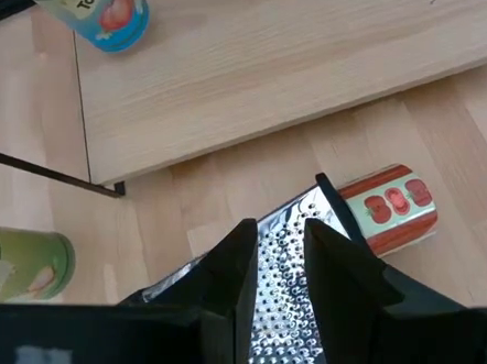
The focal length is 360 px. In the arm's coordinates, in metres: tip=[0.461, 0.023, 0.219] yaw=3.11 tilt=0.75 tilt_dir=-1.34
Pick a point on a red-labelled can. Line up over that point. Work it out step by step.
Red-labelled can: at (388, 198)
Going straight down, the gripper lands at: (318, 280)
Error right in the image ≈ 0.055 m
Error up in the image ≈ 0.050 m
Image right, in the arm's axes = (cos(yaw), sin(yaw)) = (cos(3.11), sin(3.11)) = (-1.000, 0.032)
Image up, in the arm's axes = (-sin(yaw), cos(yaw)) = (-0.032, -1.000)
Move = error right × image right + error up × image up = 0.055 × (-1.000, 0.032) + 0.050 × (-0.032, -1.000) = (-0.057, -0.048) m
Goal = tip + move = (0.461, 0.023) + (-0.057, -0.048) = (0.404, -0.025) m
Distance to move = √((-0.057)² + (-0.048)²) = 0.075 m
Lined up already (within 0.02 m)? 0.075 ≥ 0.02, so no
